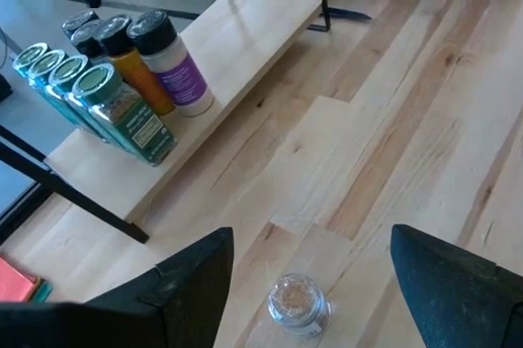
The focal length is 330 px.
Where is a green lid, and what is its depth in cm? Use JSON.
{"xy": [97, 85], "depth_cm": 29.1}
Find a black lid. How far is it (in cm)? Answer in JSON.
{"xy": [151, 30], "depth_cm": 31.3}
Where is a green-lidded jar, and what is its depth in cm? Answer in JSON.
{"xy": [117, 106], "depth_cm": 30.7}
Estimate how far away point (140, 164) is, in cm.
37.8
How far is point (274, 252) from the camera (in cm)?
32.2
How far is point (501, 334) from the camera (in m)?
0.060
